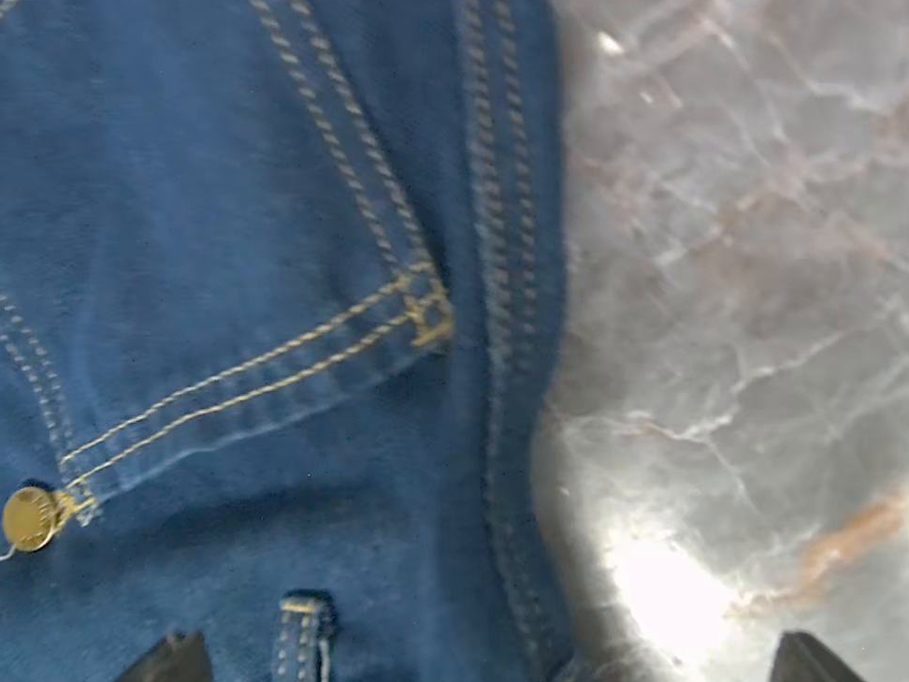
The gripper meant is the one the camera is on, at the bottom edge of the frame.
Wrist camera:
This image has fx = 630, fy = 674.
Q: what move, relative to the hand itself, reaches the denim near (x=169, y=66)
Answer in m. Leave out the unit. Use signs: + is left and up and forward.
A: [0.068, 0.072, 0.074]
